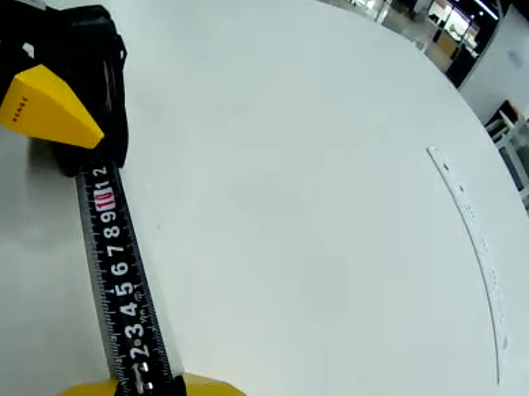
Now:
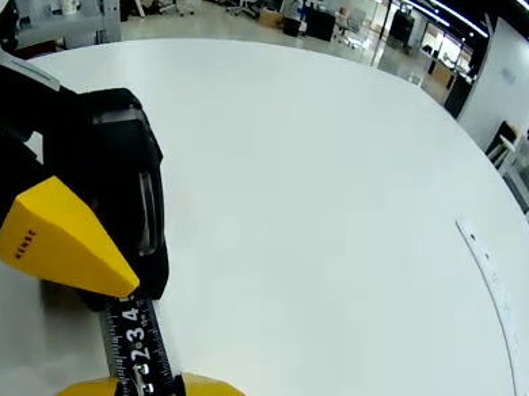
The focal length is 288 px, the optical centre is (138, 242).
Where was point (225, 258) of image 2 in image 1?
[189, 141]
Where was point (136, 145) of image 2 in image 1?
[103, 37]
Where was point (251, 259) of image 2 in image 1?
[212, 143]
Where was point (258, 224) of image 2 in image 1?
[220, 118]
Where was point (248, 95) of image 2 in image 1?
[224, 25]
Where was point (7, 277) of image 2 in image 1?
[1, 164]
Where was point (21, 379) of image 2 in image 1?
[8, 242]
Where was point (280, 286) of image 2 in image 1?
[238, 165]
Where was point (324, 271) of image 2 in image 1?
[283, 159]
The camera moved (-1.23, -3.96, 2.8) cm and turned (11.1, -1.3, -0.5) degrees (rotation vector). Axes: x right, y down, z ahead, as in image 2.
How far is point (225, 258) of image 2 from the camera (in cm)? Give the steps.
Same point in image 1: (189, 141)
Lens distortion: too large to triangulate
Depth ≈ 15.9 cm
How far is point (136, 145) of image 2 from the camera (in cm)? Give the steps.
Same point in image 1: (103, 37)
Lens distortion: too large to triangulate
Depth ≈ 9.9 cm
